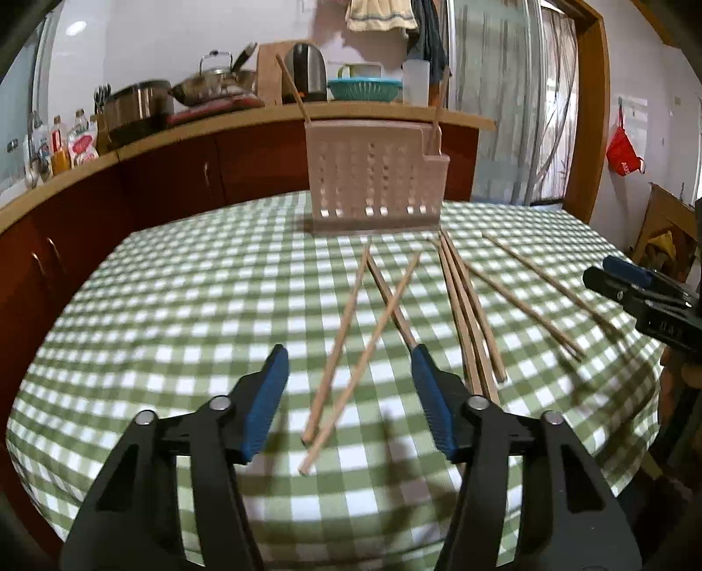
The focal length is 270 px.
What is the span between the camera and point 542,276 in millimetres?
274

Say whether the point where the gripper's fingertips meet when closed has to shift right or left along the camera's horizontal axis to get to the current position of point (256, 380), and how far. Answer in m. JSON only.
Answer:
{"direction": "left", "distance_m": 0.034}

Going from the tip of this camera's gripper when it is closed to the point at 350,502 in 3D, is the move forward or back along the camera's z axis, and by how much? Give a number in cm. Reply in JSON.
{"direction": "back", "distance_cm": 2.4}

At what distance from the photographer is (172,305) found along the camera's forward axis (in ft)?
0.768

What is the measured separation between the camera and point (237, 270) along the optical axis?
28.6 centimetres

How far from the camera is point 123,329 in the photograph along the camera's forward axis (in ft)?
0.661

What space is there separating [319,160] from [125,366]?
294 mm

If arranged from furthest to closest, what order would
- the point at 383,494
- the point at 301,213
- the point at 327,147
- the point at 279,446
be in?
the point at 301,213
the point at 327,147
the point at 279,446
the point at 383,494

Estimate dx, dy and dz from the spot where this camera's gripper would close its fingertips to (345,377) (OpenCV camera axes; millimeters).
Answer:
(-3, 29, 46)

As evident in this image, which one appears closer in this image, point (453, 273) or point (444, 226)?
point (453, 273)

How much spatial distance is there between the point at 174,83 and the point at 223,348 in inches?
54.01

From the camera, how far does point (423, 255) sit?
1.015ft

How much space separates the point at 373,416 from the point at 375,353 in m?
0.051

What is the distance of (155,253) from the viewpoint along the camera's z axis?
0.330 metres

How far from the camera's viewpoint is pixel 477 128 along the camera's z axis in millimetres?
606

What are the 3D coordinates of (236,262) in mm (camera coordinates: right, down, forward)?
(-135, -26, 301)

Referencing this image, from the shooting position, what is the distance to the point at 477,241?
0.345 meters

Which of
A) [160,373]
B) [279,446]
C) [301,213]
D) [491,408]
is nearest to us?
[491,408]

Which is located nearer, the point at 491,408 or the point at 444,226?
the point at 491,408

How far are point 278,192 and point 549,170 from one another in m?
2.014

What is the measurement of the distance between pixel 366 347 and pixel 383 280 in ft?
0.272

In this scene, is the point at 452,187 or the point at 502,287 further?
the point at 452,187

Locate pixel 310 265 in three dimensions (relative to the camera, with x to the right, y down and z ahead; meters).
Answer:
(-0.044, -0.019, 0.292)

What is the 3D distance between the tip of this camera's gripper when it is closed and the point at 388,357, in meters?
0.068

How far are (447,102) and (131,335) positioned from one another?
60.10 inches

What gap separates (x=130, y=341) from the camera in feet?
0.619

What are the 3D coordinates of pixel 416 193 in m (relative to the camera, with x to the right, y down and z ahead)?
(0.085, -0.117, 0.329)
